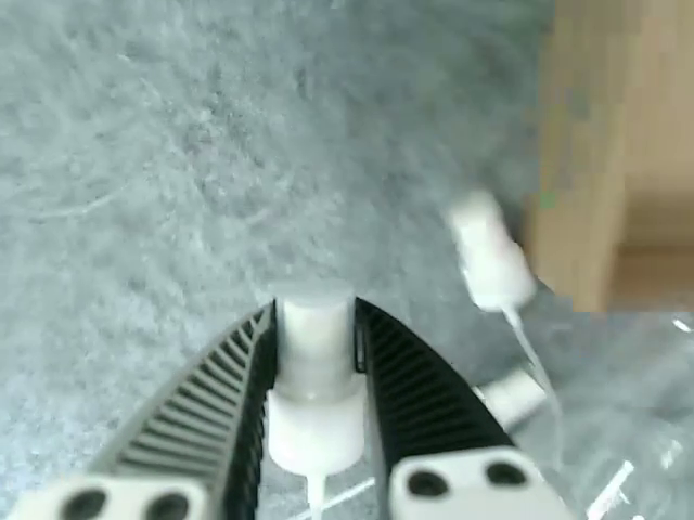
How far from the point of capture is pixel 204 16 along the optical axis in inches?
6.81

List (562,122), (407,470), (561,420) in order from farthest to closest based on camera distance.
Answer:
(561,420), (562,122), (407,470)

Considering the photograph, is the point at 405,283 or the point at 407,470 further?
the point at 405,283

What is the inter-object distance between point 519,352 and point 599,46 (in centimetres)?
13.0

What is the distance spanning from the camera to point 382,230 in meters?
0.200

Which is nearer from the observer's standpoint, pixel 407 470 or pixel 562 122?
pixel 407 470

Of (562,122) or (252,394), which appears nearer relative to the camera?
(252,394)

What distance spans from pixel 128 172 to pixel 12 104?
1.86 inches

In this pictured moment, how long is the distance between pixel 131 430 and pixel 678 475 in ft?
0.867

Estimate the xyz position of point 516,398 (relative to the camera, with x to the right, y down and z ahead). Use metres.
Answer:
(0.076, 0.061, 0.220)

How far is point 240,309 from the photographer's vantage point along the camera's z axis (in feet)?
0.686

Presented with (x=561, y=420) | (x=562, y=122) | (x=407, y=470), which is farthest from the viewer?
(x=561, y=420)

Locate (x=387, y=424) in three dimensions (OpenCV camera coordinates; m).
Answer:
(0.008, 0.029, 0.089)

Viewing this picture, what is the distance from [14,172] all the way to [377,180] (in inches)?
5.55

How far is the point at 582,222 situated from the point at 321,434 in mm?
105

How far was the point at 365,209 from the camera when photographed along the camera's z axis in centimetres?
19.6

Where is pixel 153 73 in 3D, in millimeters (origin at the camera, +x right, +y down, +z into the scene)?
(-70, -69, 178)

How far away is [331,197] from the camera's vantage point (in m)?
0.194

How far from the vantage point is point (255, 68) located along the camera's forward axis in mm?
179

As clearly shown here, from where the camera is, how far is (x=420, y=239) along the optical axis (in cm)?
20.2

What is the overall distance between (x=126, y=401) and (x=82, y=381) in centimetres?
2.0

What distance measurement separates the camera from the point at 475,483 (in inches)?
2.89

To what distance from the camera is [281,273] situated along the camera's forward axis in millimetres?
204
